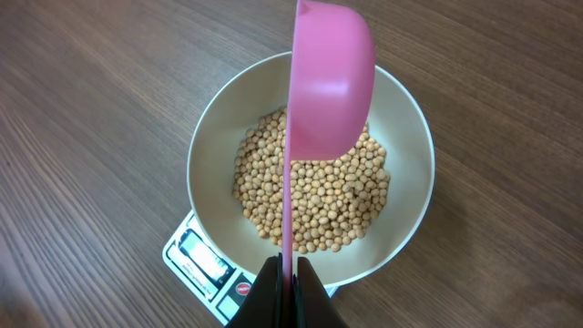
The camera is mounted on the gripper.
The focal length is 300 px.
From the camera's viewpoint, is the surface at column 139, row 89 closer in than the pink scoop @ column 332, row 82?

No

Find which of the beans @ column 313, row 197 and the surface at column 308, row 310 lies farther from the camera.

The beans @ column 313, row 197

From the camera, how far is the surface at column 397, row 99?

20.2 centimeters

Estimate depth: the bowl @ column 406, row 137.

21.0 centimeters

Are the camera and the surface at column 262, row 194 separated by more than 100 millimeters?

Yes

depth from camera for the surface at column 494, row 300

24.4 centimeters

